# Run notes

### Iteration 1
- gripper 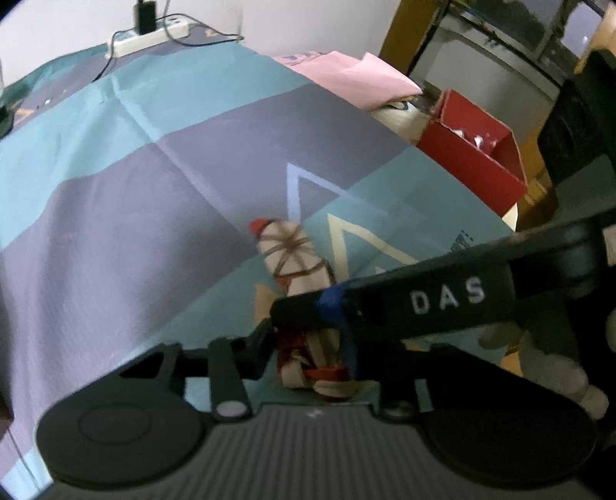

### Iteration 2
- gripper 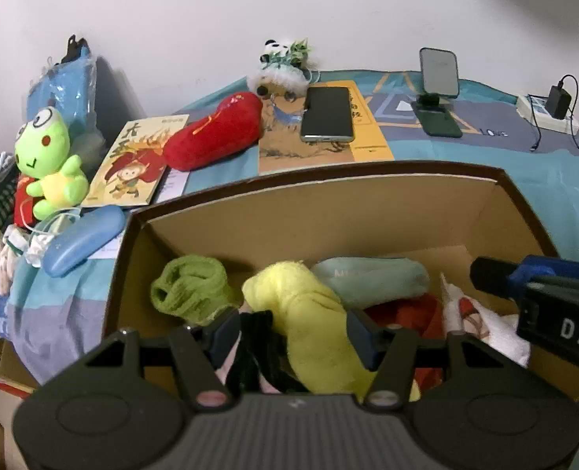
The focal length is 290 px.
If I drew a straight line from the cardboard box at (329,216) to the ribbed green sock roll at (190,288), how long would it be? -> 12.7 cm
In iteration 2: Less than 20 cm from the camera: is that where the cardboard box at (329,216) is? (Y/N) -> N
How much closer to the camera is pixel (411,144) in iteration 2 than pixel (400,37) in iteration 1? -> 64.6 cm
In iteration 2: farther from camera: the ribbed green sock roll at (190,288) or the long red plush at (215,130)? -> The long red plush
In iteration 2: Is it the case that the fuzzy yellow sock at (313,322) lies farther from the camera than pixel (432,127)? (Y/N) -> N
